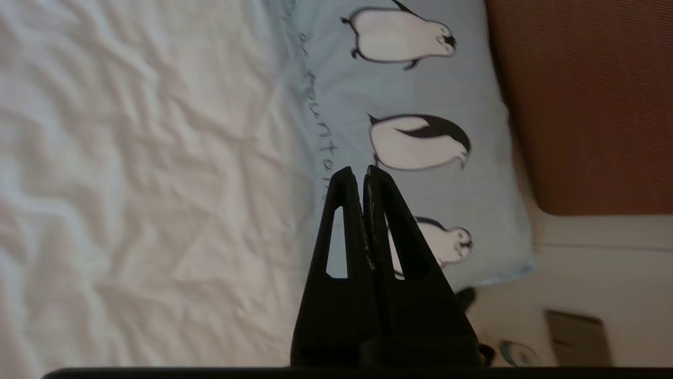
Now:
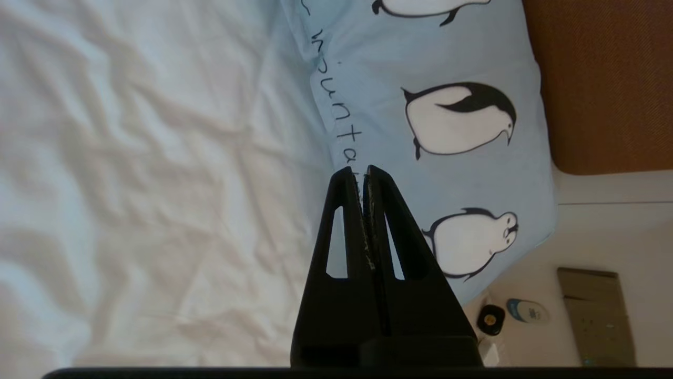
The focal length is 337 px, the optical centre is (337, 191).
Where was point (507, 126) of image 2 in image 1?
[460, 154]
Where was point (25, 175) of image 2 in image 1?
[89, 147]
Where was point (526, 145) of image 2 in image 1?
[480, 172]
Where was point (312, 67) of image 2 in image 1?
[306, 95]
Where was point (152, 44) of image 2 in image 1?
[190, 69]
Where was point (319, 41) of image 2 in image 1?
[312, 76]
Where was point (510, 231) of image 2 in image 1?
[462, 246]
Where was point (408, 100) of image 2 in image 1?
[372, 123]
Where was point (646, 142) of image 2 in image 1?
[611, 187]
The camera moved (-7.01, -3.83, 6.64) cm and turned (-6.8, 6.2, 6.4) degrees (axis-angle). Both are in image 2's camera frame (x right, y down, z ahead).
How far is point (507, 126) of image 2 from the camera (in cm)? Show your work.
Same point in image 1: (460, 154)
Lens distortion: small
Without the rotation = (460, 154) rotated by (6.8, -6.2, -6.4) degrees = (415, 103)
Parallax in x = 415 - 507 = -92 px
Pixels from centre = 415 - 337 = 78 px
Depth = (focal length * move right - pixels from centre * move ahead) / parallax = (337 * (-7.01) - 78 * 6.64) / (-92) = (-2362.37 - 517.92) / (-92) = -2880.29 / (-92) = 31.3 cm
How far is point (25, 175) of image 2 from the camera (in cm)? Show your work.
Same point in image 1: (89, 147)
Lens distortion: small
Without the rotation = (89, 147) rotated by (6.8, -6.2, -6.4) degrees = (16, 133)
Parallax in y = 133 - 175 = -42 px
Pixels from centre = 133 - 191 = -58 px
Depth = (focal length * move down - pixels from centre * move ahead) / parallax = (337 * (-3.83) - (-58) * 6.64) / (-42) = (-1290.71 - (-385.12)) / (-42) = -905.59 / (-42) = 21.6 cm
